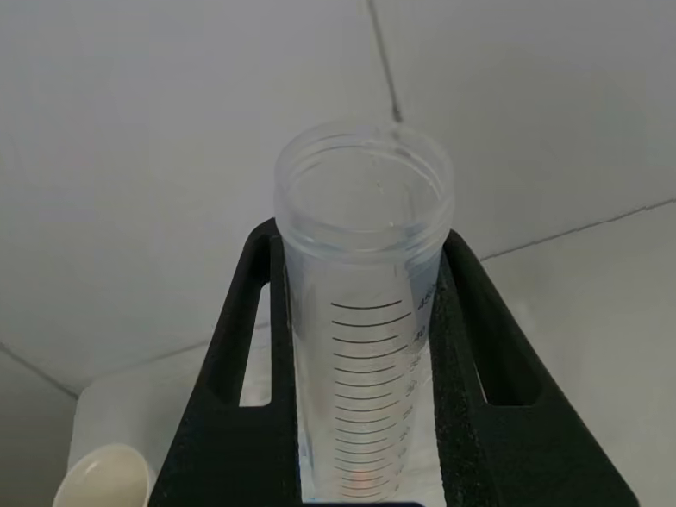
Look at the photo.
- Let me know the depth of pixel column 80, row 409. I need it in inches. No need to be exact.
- 22in
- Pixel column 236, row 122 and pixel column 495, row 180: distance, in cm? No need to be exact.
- 21cm
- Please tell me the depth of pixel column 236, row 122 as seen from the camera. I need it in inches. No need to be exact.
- 15in
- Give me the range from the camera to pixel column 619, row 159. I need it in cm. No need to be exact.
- 46cm
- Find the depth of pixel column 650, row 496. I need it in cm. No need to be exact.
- 39cm
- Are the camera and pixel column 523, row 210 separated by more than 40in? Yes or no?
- no
